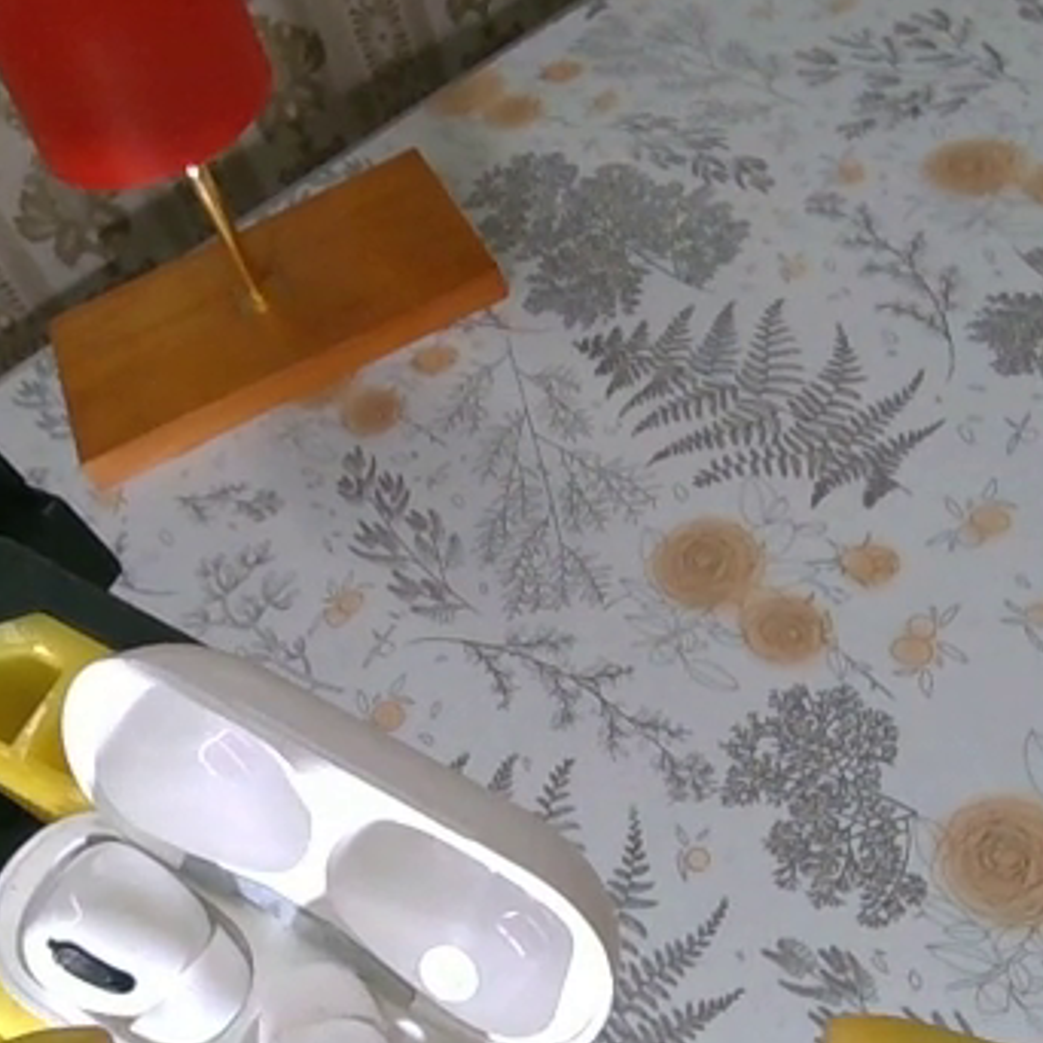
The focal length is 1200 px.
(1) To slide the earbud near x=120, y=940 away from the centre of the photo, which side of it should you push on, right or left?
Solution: Right
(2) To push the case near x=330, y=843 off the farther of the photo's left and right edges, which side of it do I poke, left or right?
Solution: Left
